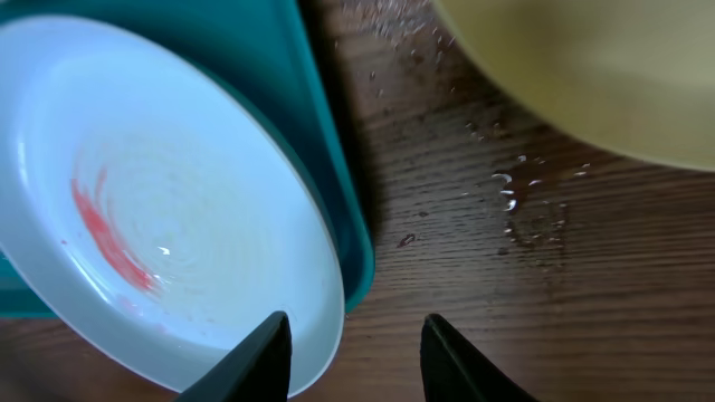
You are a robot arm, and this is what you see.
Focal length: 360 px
* **Own-frame vertical gripper shift toward the tray @ (333, 168):** up
* **the overhanging pale blue plate @ (146, 191) gripper-relative location (cm; count right and up and forward as positive):** -10, 0, 8
